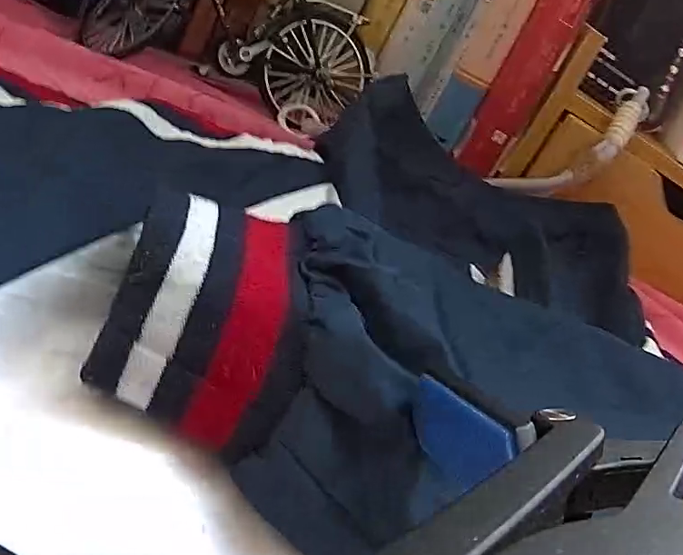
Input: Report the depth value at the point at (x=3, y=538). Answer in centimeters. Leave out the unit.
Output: 11.3
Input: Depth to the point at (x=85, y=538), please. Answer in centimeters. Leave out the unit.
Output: 12.3
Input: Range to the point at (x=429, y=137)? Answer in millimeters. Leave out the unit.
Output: 329
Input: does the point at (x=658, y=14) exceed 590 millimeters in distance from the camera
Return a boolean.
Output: False
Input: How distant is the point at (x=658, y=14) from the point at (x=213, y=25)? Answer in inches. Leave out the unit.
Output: 10.8
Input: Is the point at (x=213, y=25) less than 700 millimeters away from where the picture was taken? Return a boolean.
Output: True
